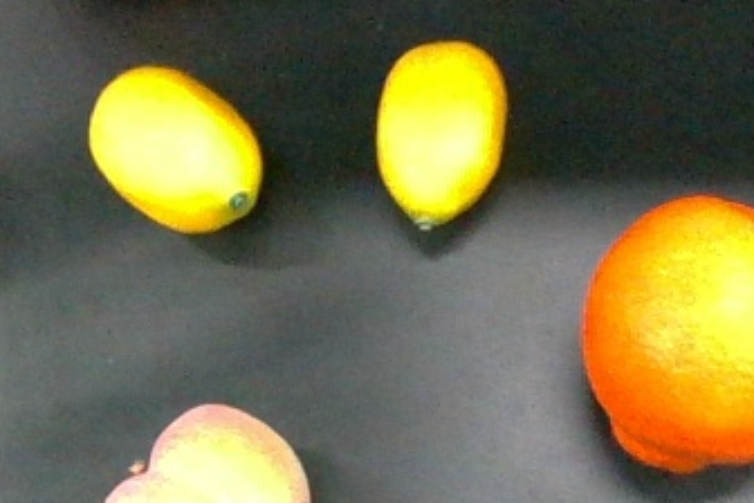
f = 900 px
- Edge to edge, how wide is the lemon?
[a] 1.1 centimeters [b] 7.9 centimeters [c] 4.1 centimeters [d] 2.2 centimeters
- [b]
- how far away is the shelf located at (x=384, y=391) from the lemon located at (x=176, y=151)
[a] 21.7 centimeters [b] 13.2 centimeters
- [b]
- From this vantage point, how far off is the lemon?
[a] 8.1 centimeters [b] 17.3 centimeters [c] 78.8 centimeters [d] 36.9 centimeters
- [d]
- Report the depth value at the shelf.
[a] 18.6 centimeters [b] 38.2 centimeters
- [b]
